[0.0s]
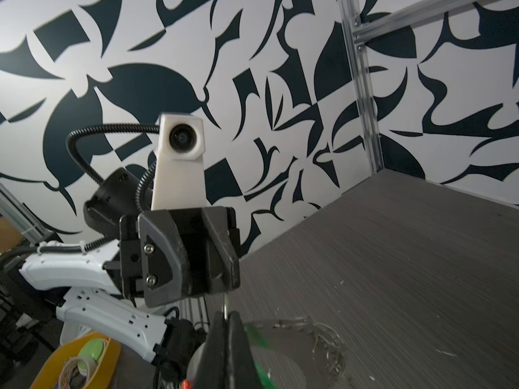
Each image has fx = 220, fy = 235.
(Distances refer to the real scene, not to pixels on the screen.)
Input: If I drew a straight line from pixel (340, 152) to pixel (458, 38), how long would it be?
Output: roughly 36.5 cm
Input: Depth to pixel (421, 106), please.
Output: roughly 65.2 cm
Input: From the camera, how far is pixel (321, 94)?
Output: roughly 72.8 cm
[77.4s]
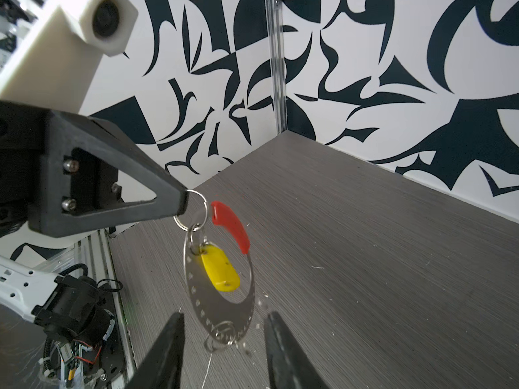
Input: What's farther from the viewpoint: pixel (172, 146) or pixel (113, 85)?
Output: pixel (172, 146)
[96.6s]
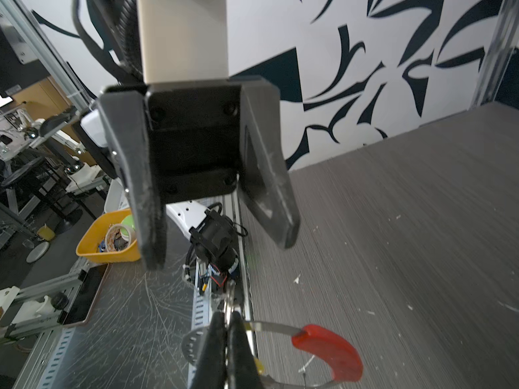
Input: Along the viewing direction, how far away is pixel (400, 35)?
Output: roughly 60.2 cm
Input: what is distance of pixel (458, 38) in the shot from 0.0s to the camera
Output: roughly 52.2 cm
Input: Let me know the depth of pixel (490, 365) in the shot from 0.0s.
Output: roughly 37.6 cm
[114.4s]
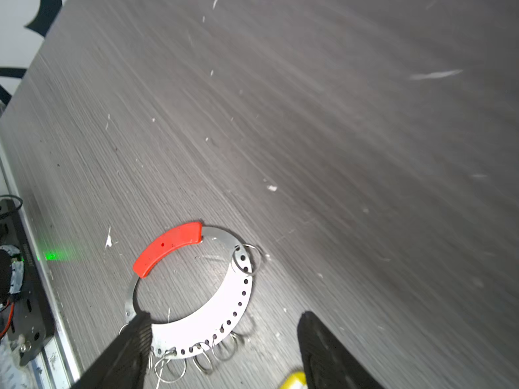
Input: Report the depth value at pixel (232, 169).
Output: roughly 18.6 cm
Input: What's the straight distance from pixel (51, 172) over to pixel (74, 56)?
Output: roughly 15.0 cm
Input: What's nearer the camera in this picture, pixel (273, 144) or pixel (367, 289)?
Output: pixel (367, 289)
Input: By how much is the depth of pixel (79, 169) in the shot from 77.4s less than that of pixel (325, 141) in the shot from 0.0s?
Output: 67.5 cm
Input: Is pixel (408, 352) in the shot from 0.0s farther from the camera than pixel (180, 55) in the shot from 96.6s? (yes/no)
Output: yes
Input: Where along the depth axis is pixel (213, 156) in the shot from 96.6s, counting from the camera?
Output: roughly 14.0 cm
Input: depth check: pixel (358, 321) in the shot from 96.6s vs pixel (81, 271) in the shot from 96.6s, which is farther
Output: pixel (81, 271) in the shot from 96.6s
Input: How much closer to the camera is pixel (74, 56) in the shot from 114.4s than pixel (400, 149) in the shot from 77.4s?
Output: 36.7 cm
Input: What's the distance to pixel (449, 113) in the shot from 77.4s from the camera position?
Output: roughly 52.6 cm
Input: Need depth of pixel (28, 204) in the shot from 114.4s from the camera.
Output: roughly 25.9 cm
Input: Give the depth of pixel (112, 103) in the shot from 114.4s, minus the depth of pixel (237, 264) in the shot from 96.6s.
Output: -27.3 cm
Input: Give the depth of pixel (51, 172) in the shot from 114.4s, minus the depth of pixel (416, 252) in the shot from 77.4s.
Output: -22.4 cm
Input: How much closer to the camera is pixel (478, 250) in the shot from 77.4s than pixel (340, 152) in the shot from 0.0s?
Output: 35.7 cm
